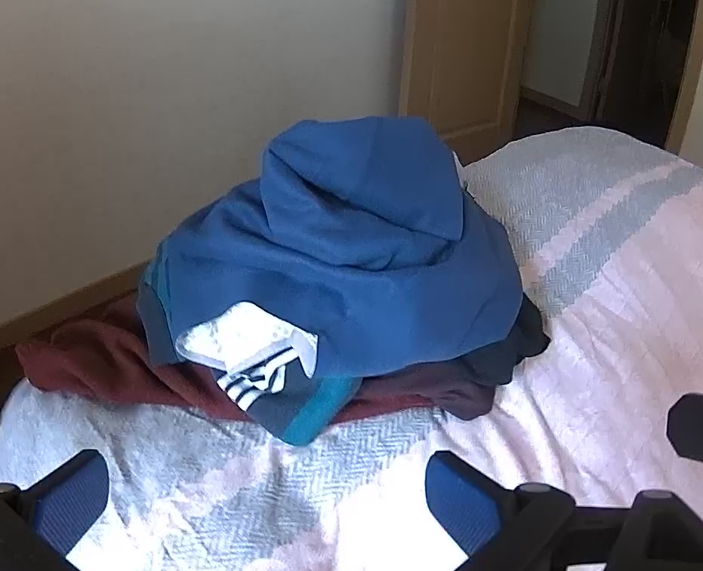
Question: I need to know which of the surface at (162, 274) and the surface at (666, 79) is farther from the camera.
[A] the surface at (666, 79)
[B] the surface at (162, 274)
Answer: [A] the surface at (666, 79)

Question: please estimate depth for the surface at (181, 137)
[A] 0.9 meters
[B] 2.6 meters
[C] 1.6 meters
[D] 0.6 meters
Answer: [C] 1.6 meters

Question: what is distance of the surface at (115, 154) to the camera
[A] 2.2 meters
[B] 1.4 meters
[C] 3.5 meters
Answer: [B] 1.4 meters

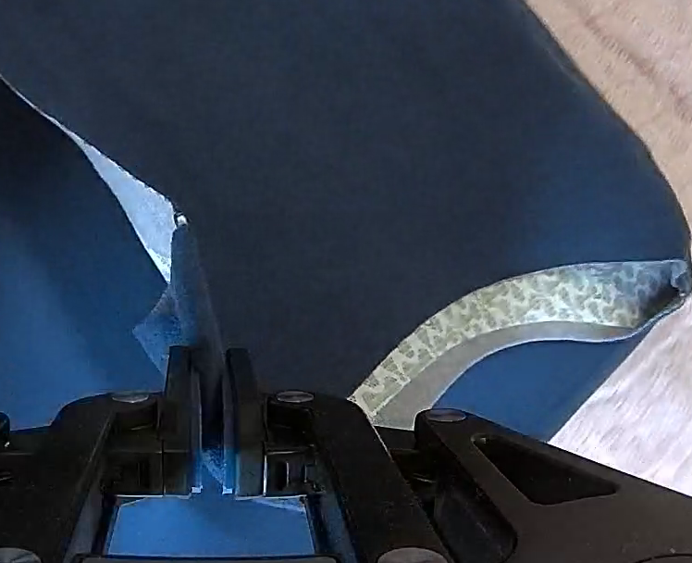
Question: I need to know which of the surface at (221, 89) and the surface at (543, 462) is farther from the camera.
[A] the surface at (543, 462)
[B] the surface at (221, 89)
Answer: [B] the surface at (221, 89)

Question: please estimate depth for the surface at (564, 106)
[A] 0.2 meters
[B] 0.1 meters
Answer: [A] 0.2 meters

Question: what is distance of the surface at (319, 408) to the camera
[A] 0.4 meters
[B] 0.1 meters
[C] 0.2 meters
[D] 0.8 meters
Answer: [B] 0.1 meters

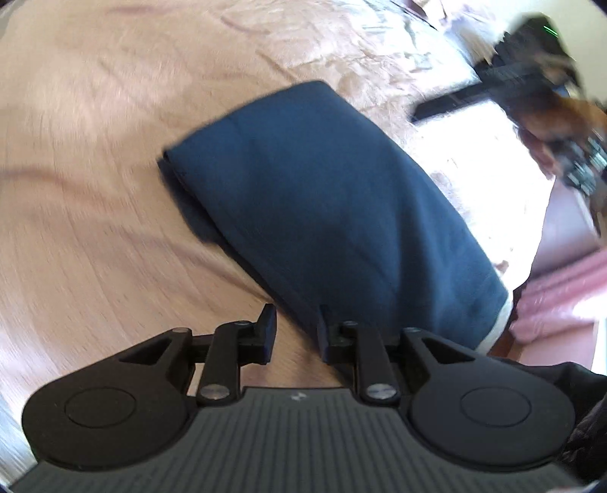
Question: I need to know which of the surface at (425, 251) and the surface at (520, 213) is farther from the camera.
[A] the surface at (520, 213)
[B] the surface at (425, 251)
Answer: [A] the surface at (520, 213)

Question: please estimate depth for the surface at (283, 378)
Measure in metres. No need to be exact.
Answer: 0.2 meters

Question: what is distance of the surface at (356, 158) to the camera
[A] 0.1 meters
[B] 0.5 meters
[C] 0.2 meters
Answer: [C] 0.2 meters

